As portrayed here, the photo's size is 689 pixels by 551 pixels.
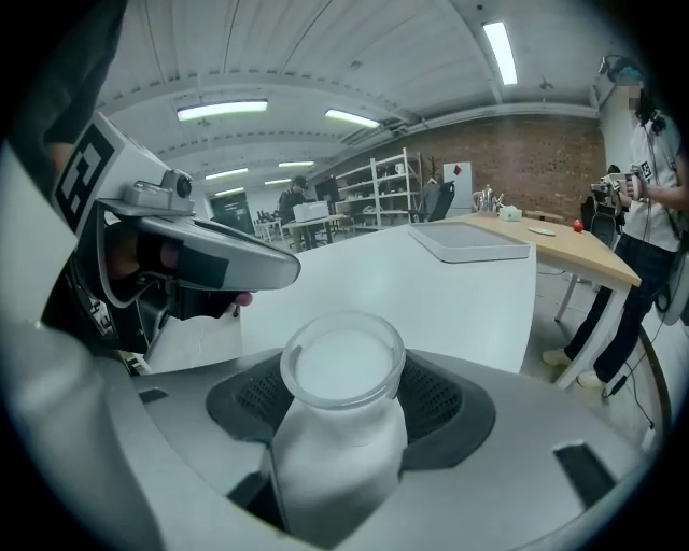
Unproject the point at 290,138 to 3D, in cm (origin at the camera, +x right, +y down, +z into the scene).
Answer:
(-129.9, -319.4, 317.1)

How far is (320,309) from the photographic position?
0.256 metres

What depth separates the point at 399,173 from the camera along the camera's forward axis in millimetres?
3254

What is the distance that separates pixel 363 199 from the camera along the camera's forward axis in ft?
14.596

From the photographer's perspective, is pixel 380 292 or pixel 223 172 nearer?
pixel 380 292

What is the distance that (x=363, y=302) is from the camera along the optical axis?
0.835 feet

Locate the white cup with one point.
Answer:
(342, 377)

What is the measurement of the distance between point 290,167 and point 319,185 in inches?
76.88

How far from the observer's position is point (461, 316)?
18.6cm

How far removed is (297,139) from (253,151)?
1310 millimetres

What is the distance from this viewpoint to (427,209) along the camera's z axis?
3078 mm

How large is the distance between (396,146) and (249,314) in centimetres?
489.2

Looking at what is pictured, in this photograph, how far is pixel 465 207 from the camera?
245.3cm

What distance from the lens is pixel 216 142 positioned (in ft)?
7.662

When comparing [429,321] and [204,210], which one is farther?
[204,210]

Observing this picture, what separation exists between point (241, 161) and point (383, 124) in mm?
4160

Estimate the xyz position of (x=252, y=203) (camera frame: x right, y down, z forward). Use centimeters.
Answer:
(-344.6, -252.1, 540.1)

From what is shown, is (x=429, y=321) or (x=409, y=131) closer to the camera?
(x=429, y=321)
